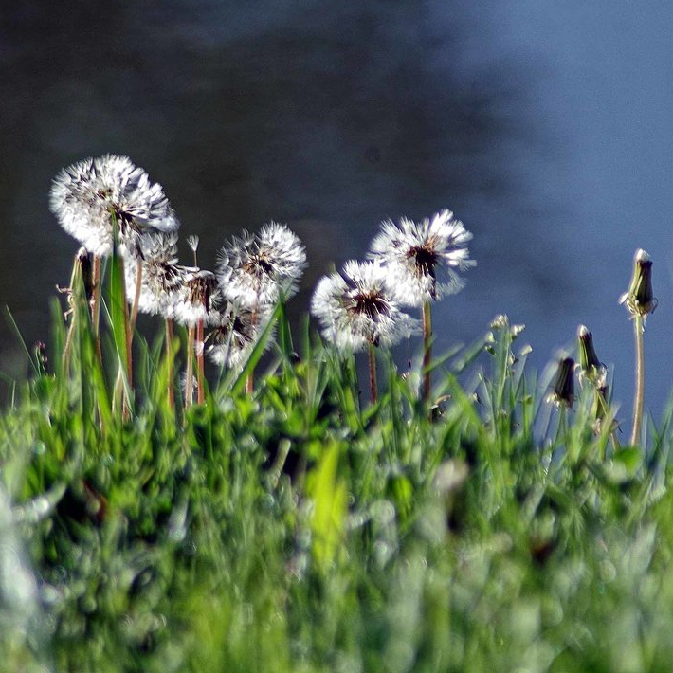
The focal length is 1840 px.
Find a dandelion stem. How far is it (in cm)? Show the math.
Location: (638, 380)
Edge pixels: (635, 445), (640, 314)
Span in the image = sqrt((640 - 635)^2 + (445 - 314)^2) = 131 px
True span: about 4.6 cm
Depth = focal length * true span / span in the image = 1840 * 4.6 / 131 = 64.6 cm
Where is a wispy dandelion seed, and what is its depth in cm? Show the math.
Location: (109, 204)
Edge pixels: (50, 191), (175, 216)
Span in the image = sqrt((175 - 50)^2 + (216 - 191)^2) = 127 px
True span: about 4.6 cm
Depth = focal length * true span / span in the image = 1840 * 4.6 / 127 = 66.6 cm
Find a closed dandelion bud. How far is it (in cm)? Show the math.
Location: (640, 288)
Edge pixels: (637, 315), (643, 250)
Span in the image = sqrt((643 - 637)^2 + (315 - 250)^2) = 65 px
True span: about 2.2 cm
Depth = focal length * true span / span in the image = 1840 * 2.2 / 65 = 62.3 cm
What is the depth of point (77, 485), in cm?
49.3
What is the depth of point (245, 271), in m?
0.68
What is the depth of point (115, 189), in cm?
65.5
